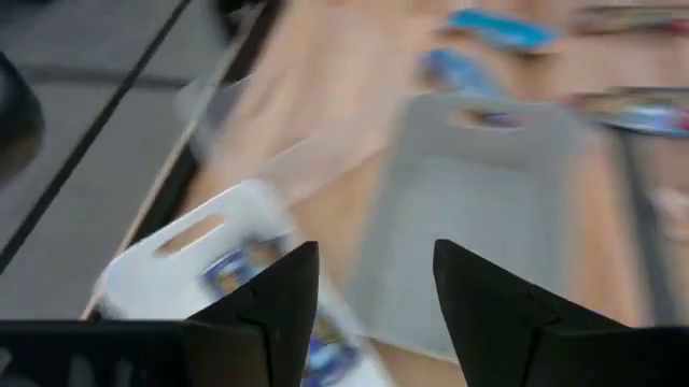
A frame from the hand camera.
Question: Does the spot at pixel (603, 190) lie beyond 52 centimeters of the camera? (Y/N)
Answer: N

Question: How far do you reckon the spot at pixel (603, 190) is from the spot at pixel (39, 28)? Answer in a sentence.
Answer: A straight line from the spot at pixel (603, 190) to the spot at pixel (39, 28) would be 318 centimeters long.

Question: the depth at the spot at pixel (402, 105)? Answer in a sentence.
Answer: The picture puts the spot at pixel (402, 105) at a depth of 28 centimeters.

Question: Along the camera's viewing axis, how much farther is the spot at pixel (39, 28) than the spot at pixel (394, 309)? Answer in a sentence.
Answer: The depth of the spot at pixel (39, 28) exceeds that of the spot at pixel (394, 309) by 198 centimeters.

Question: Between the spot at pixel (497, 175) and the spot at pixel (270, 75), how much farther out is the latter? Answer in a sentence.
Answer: The distance from the camera to the spot at pixel (270, 75) exceeds that to the spot at pixel (497, 175) by 12 centimeters.

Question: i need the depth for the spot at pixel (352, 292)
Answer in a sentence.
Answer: As far as I can tell, the spot at pixel (352, 292) is 29 centimeters from the camera.

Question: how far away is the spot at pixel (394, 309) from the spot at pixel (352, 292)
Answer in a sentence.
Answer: The Euclidean distance from the spot at pixel (352, 292) to the spot at pixel (394, 309) measures 4 centimeters.

